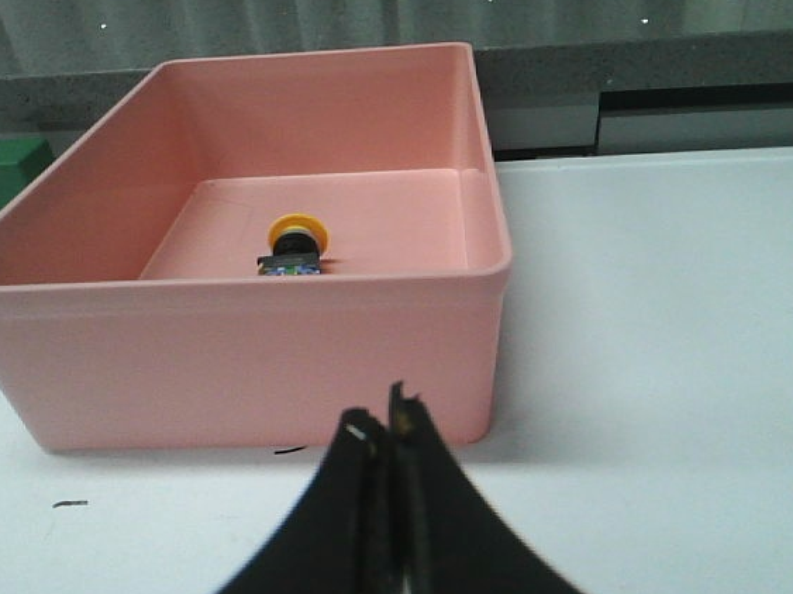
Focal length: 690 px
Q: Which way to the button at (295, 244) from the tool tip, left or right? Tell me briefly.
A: From what I can see, left.
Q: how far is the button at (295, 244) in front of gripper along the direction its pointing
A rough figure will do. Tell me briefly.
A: Roughly 30 centimetres ahead of the tips.
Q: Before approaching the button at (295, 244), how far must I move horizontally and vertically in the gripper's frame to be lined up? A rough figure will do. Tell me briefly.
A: Move the gripper 5 centimetres left and 6 centimetres down.
